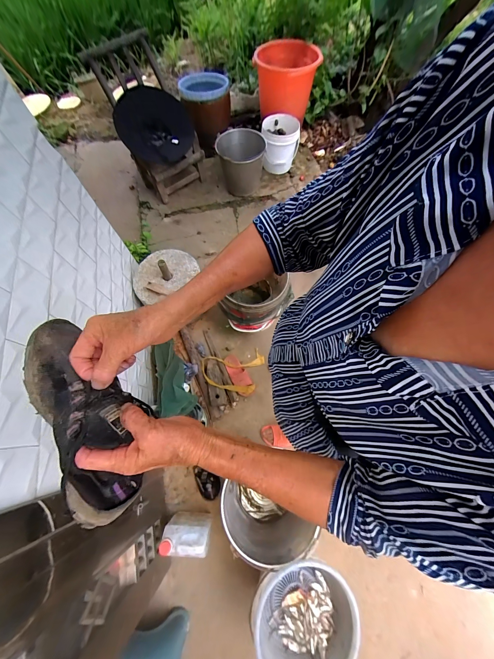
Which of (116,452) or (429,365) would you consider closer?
(429,365)

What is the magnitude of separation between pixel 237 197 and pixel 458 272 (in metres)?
1.789

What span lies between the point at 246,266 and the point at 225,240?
1.353 m

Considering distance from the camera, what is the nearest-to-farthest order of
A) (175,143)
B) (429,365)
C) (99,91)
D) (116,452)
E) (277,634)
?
1. (429,365)
2. (116,452)
3. (277,634)
4. (175,143)
5. (99,91)

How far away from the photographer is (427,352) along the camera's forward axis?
0.525ft

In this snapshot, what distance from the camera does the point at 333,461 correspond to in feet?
0.948

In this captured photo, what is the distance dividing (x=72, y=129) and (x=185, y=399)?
2351 millimetres

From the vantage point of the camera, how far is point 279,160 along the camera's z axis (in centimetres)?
169.5

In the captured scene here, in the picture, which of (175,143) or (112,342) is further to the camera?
(175,143)

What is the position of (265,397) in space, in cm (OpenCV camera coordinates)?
(8.8, 32.5, 117.5)

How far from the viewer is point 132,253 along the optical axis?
1.292 m

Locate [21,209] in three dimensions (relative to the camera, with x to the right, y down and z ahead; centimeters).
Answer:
(-53.0, -28.2, 58.0)

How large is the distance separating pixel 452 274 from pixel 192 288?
9.24 inches

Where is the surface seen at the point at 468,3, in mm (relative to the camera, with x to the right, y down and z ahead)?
(1354, -1991, 1507)

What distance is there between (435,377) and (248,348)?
3.712 feet

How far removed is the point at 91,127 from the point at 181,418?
267.3 cm

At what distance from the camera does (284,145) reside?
1615 millimetres

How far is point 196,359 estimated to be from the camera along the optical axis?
3.969 ft

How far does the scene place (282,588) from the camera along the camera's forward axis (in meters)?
0.780

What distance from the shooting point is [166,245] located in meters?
1.578

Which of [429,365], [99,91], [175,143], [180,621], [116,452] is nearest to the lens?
[429,365]

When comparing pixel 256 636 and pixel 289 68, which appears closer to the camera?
pixel 256 636

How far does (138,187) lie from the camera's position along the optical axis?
1.719 m
